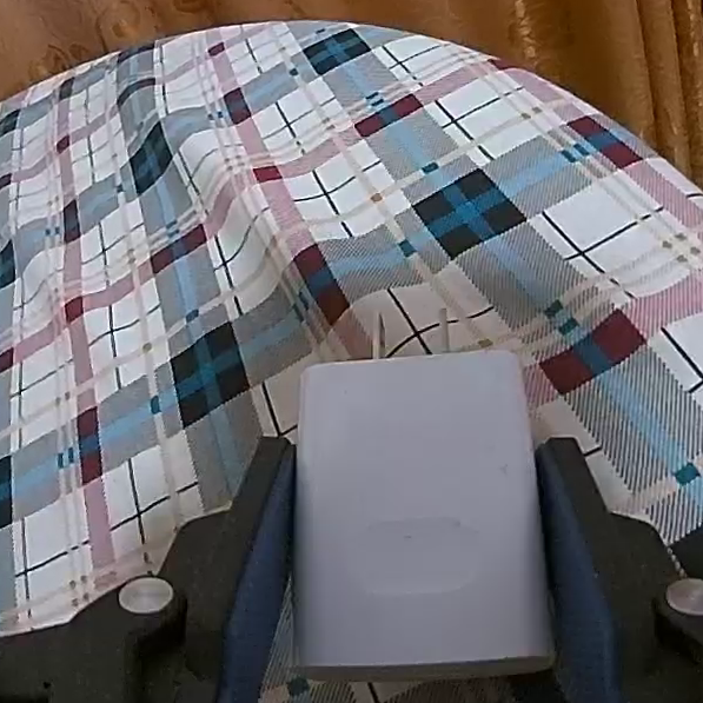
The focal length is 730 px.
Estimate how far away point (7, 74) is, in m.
0.48
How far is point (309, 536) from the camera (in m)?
0.10
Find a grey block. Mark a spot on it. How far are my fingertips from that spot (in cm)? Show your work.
Where the fingertips would meet: at (417, 471), depth ≈ 12.9 cm
Grey block: at (417, 521), depth ≈ 10.3 cm
Forward = object depth − fingertip depth = 10.3 − 12.9 = -2.6 cm
Right of the fingertips ≈ 0.0 cm
Down from the fingertips ≈ 0.0 cm
Straight-line distance = √(forward² + right² + down²) = √((-2.6)² + 0.0² + 0.0²) = 2.6 cm
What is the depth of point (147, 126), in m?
0.26
